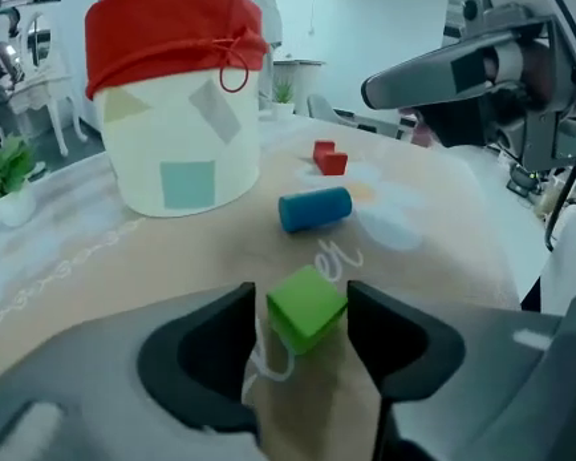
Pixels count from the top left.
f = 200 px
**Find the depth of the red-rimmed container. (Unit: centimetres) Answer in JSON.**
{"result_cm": 14.5}

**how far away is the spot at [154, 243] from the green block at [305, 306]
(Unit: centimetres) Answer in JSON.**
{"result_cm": 13.6}

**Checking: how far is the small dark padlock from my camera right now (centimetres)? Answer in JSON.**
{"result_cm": null}

